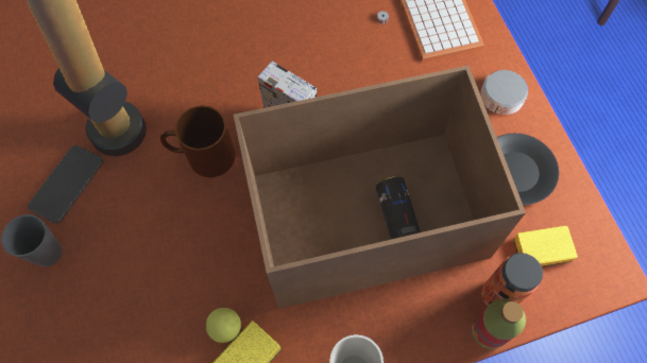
Where along the depth axis is the sponge at (x=245, y=357), counting from the camera? Answer in millimeters.
1012
What is the depth separation between the can at (x=396, y=207) and pixel (x=100, y=48), the farther of the two? Answer in millimeters.
212
Between the cup at (x=29, y=238) and the sponge at (x=245, y=357), what's the distance? Answer in millimeters.
435
Which one's nearer, pixel (x=286, y=286) or pixel (x=525, y=151)?
pixel (x=286, y=286)
Estimate the camera's range to pixel (x=232, y=66). Answer in millimeters.
1281
Which sits closer to the camera, pixel (x=484, y=111) or pixel (x=508, y=143), in this frame?
pixel (x=484, y=111)
For the log: distance between the can at (x=396, y=207) and pixel (x=511, y=158)? Answer in millimeters.
258
